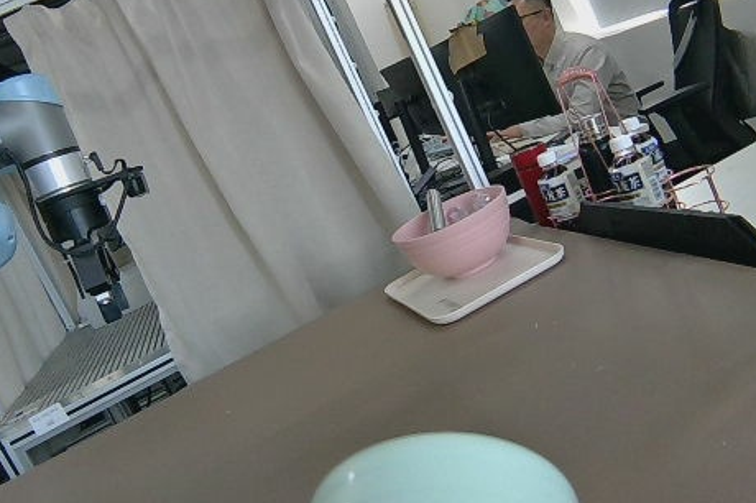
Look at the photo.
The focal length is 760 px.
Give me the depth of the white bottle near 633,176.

109.0 cm

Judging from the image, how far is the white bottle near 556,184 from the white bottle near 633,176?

17.3 cm

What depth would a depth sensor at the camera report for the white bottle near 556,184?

124.6 cm

